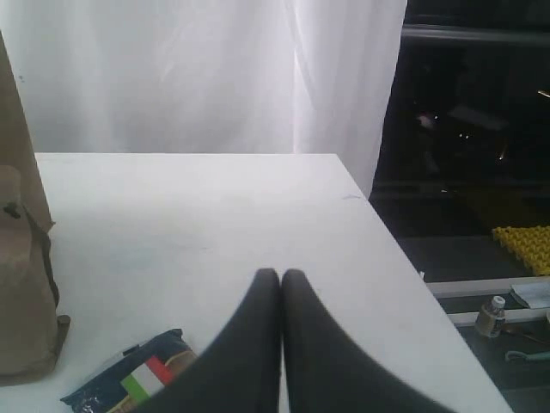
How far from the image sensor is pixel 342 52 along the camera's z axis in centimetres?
76.6

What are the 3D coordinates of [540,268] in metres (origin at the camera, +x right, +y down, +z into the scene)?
(0.931, 0.283, 1.490)

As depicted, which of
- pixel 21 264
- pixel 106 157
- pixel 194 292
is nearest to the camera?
pixel 21 264

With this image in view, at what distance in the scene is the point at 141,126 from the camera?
2.585 feet

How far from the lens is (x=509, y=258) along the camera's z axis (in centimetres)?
160.3

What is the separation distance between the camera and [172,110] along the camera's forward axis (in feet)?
2.563

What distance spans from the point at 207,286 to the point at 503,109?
162.5 cm

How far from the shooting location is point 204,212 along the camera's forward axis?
0.566 meters

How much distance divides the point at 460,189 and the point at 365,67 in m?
1.243

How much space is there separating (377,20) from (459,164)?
121.0cm

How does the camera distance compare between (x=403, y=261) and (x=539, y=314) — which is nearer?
(x=403, y=261)

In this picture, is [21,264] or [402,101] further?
[402,101]

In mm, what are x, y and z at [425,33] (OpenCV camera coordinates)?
(447, -451, 1256)

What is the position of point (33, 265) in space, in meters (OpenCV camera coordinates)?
(-0.174, 0.057, 0.311)

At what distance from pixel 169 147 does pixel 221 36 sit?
0.227 m

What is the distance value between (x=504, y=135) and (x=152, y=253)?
1689mm

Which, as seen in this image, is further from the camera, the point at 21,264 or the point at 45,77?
the point at 45,77

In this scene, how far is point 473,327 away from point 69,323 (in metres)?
1.014

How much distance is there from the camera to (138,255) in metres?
0.476

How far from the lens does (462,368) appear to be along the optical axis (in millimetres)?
374

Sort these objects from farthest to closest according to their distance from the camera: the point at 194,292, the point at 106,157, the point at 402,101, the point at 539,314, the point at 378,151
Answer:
the point at 402,101
the point at 539,314
the point at 378,151
the point at 106,157
the point at 194,292

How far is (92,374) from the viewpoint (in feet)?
1.115

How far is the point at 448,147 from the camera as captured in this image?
1.747 meters
